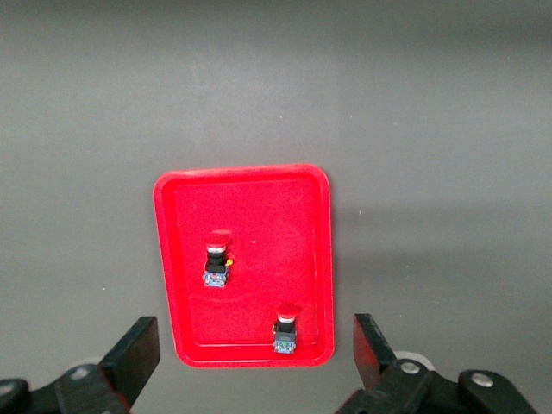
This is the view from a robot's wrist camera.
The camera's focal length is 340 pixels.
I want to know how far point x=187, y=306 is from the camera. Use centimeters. Around 57 centimetres.
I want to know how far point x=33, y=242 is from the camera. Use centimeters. Around 57 centimetres.
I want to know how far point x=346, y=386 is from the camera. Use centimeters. Around 58 centimetres.
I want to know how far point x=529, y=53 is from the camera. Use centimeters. Around 46 centimetres.
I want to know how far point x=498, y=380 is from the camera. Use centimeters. Around 10 centimetres.
